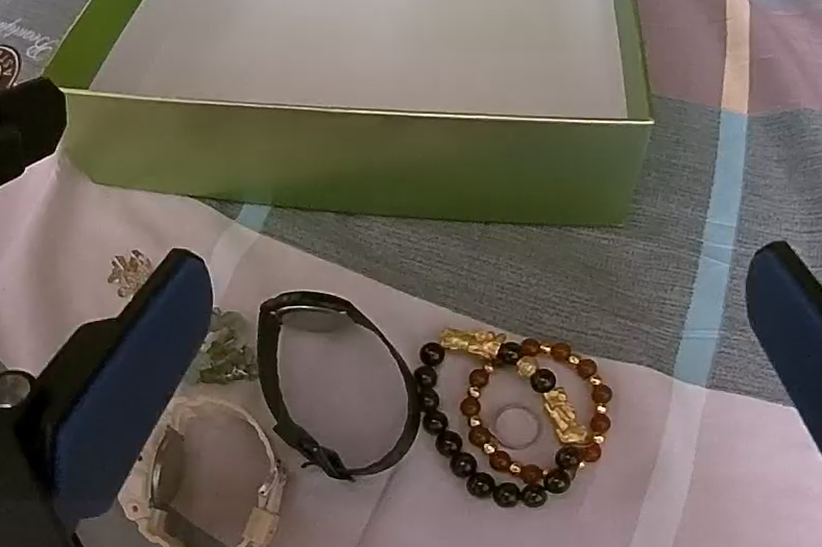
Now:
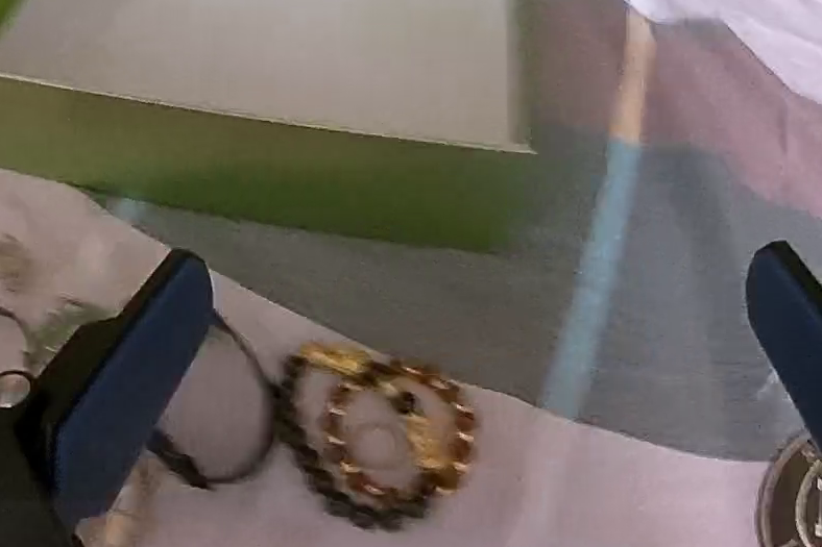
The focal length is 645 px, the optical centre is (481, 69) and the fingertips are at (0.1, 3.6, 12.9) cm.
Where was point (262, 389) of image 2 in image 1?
[402, 378]
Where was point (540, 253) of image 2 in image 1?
[663, 226]
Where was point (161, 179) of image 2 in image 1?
[283, 184]
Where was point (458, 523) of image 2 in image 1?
[599, 495]
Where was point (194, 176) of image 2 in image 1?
[316, 177]
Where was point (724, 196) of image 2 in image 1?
out of view
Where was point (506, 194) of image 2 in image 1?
[626, 169]
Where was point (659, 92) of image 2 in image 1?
[762, 59]
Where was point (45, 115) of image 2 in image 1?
[162, 131]
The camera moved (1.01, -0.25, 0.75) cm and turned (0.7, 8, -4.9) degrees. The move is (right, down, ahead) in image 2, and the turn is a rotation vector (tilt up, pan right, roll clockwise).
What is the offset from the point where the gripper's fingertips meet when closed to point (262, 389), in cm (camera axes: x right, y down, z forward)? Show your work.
In image 1: (402, 378)
Lens distortion: too large to triangulate
Depth by eye ≈ 21.7 cm
Right of the camera ≈ -8.5 cm
Down from the camera ≈ 12.4 cm
From the fingertips = (right, down, depth) − fingertips = (-8.5, 12.4, 21.7) − (0.1, 3.6, 12.9) = (-8.6, 8.8, 8.8) cm
If I closed now, would that point be between the fingertips? no
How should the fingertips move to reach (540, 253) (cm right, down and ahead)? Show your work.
In image 1: (663, 226)
Lens distortion: too large to triangulate
Depth by eye ≈ 28.4 cm
Right of the camera ≈ 2.7 cm
Down from the camera ≈ 8.4 cm
From the fingertips = (right, down, depth) − fingertips = (2.7, 8.4, 28.4) − (0.1, 3.6, 12.9) = (2.6, 4.8, 15.5) cm
If I closed now, would that point be between the fingertips? no
